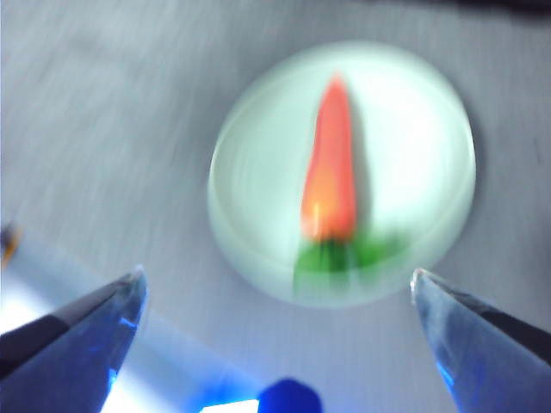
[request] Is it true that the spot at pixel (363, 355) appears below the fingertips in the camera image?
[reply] yes
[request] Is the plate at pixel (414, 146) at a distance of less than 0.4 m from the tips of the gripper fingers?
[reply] yes
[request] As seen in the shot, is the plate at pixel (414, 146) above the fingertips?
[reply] yes
